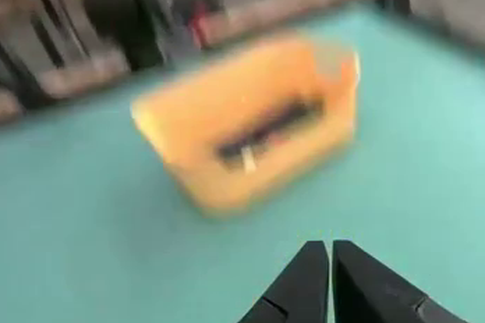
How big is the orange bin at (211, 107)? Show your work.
Real size: about 18.5 cm
Opposite edges: (166, 165), (359, 73)
Size in the image = sqrt((359 - 166)^2 + (165 - 73)^2) = 214 px
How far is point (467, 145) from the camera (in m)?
0.379
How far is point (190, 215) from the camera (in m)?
0.367
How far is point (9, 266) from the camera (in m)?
0.355
